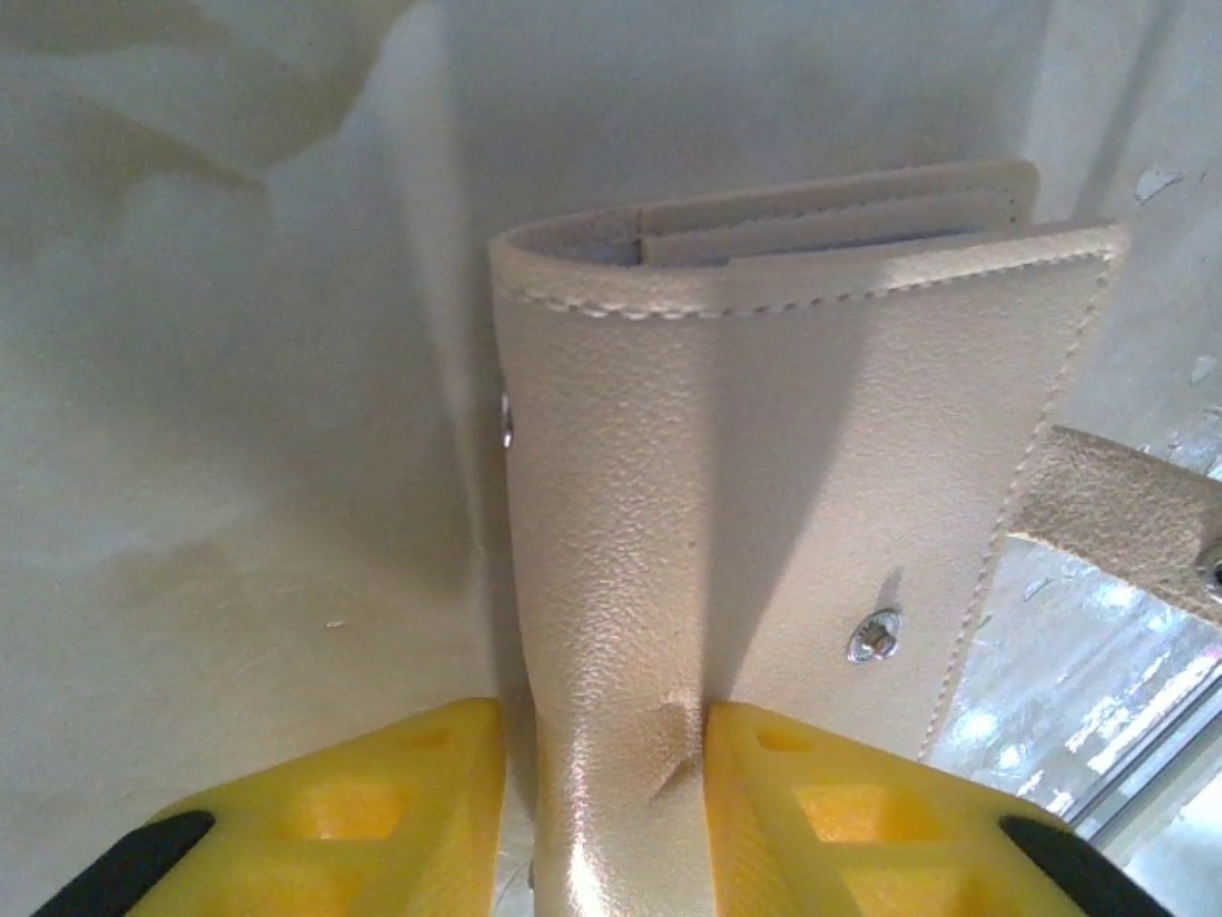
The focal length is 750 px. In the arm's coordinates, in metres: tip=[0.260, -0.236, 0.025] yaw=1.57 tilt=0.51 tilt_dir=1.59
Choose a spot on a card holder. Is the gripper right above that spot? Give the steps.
Card holder: pixel (764, 459)
Where the gripper would land: (604, 739)
Error right in the picture ≈ 0.012 m
Error up in the picture ≈ 0.040 m
Picture right, in the arm's axes = (cos(yaw), sin(yaw)) = (cos(1.57), sin(1.57)) = (0.001, 1.000)
Picture up, in the arm's axes = (-sin(yaw), cos(yaw)) = (-1.000, 0.001)
Move = error right · picture right + error up · picture up = 0.012 · (0.001, 1.000) + 0.040 · (-1.000, 0.001) = (-0.040, 0.012) m
Goal = tip + move = (0.260, -0.236) + (-0.040, 0.012) = (0.220, -0.224) m
Length of the move = √((-0.040)² + 0.012²) = 0.042 m
Lined up (within 0.02 m)? 0.042 ≥ 0.02, so no
